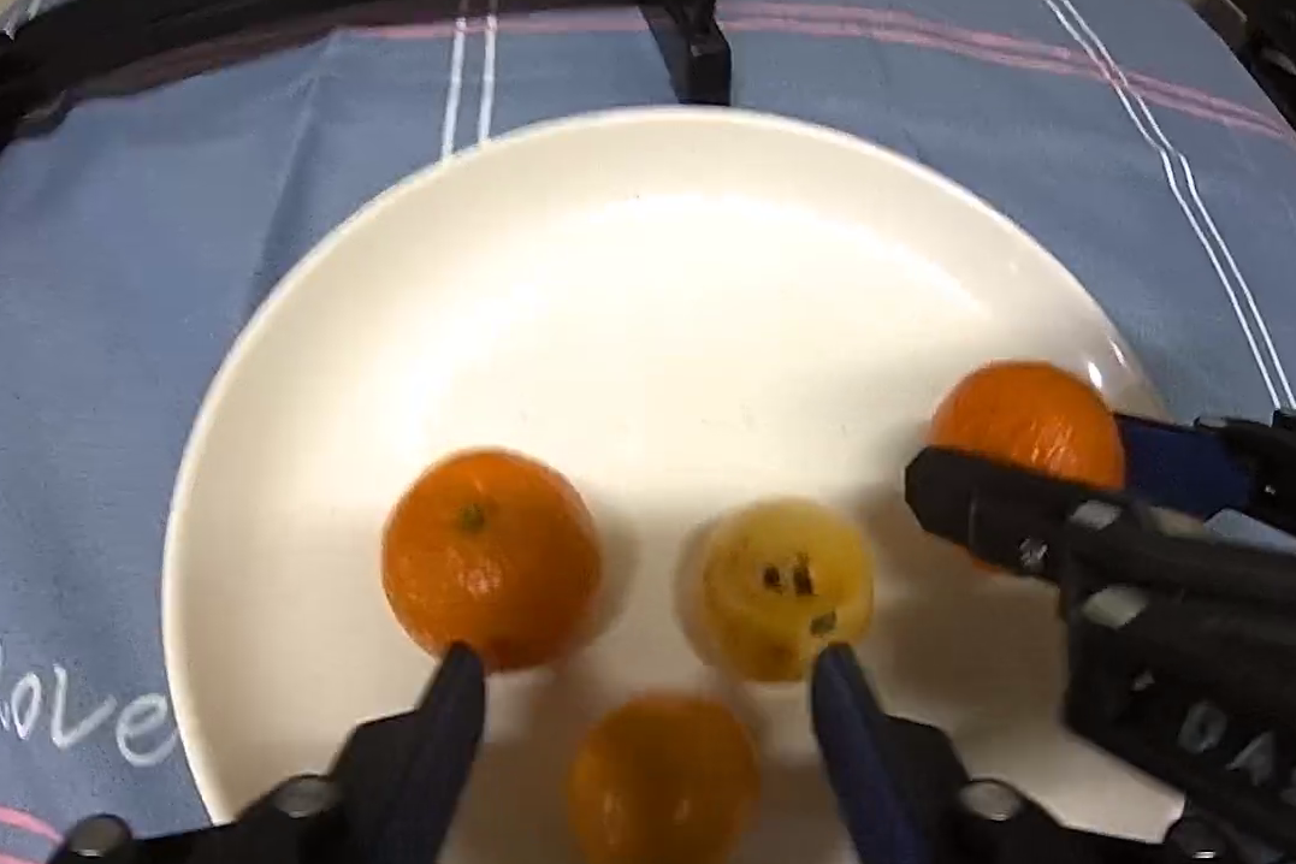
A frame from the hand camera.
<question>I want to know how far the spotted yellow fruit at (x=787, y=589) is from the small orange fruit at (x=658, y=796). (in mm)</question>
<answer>45 millimeters</answer>
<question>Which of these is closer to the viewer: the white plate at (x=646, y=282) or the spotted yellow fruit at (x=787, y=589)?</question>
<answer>the spotted yellow fruit</answer>
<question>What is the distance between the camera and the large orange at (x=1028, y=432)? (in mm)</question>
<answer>126 millimeters</answer>
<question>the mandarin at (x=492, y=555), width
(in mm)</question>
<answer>44 millimeters</answer>
